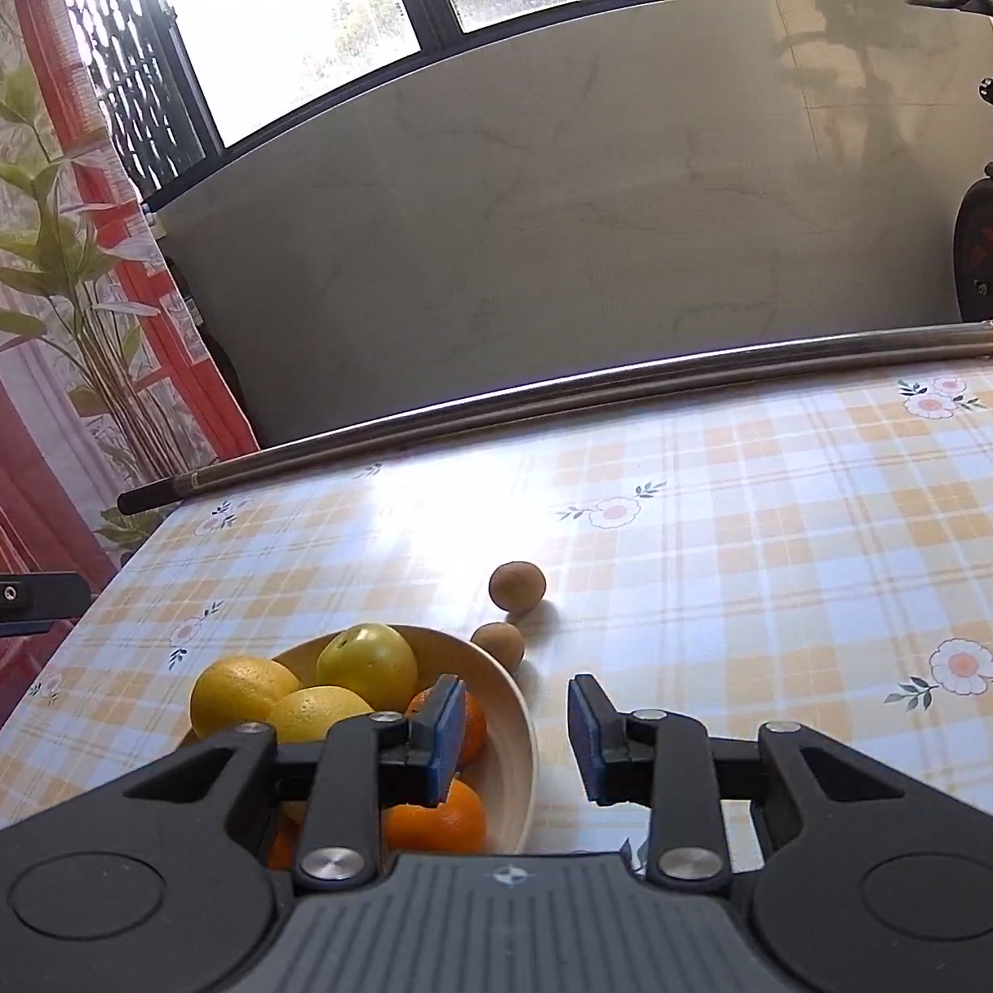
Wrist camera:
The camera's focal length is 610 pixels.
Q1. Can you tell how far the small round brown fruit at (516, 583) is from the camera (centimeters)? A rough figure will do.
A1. Approx. 31 centimeters

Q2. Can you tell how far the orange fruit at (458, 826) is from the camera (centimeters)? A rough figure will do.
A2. Approx. 19 centimeters

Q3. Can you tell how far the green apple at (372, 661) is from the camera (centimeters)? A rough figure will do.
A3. Approx. 26 centimeters

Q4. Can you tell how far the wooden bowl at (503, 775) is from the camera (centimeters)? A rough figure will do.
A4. Approx. 23 centimeters

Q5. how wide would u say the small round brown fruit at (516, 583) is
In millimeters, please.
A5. Approx. 29 millimeters

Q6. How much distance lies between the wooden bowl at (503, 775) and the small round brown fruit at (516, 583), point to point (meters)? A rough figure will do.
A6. Approx. 0.11 meters

